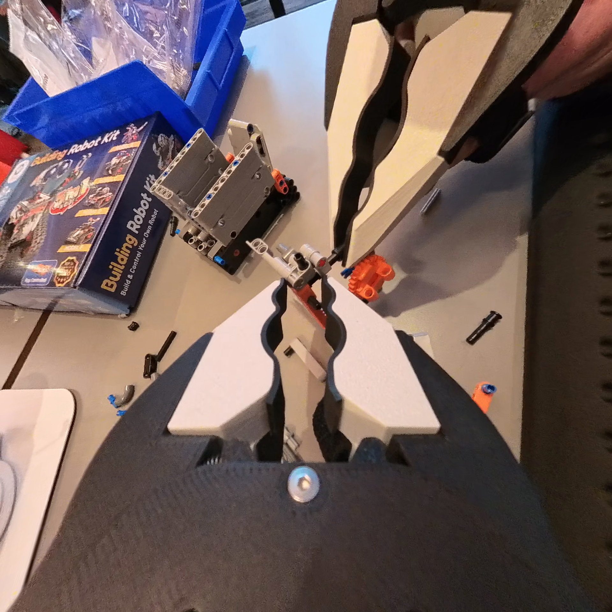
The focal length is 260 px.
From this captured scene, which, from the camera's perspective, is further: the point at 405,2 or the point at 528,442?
the point at 528,442

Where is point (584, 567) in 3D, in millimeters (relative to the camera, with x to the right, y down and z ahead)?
(116, 109, 107)

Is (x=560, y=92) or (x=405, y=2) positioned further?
(x=560, y=92)

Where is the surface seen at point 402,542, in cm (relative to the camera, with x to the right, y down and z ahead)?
(1.6, 3.9, 4.2)

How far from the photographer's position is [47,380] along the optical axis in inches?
11.57

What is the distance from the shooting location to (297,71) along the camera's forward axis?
327mm

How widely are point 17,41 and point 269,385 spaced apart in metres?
0.553

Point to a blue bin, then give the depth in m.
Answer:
[132, 92], 0.280 m

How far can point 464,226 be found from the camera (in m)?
0.190

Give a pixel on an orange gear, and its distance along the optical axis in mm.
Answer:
(371, 276), 146 mm

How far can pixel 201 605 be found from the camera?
0.036m

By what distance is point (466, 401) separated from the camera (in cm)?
6.9

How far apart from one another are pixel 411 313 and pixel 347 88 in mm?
135

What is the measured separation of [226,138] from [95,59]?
206 mm

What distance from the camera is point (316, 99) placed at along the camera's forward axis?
0.296 metres

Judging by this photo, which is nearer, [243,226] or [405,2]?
[405,2]

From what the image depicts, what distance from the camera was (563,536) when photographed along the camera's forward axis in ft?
0.371

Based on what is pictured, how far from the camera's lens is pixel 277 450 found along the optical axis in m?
0.176

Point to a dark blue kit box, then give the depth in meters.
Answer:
[89,212], 0.264 meters

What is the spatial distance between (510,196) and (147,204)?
342mm
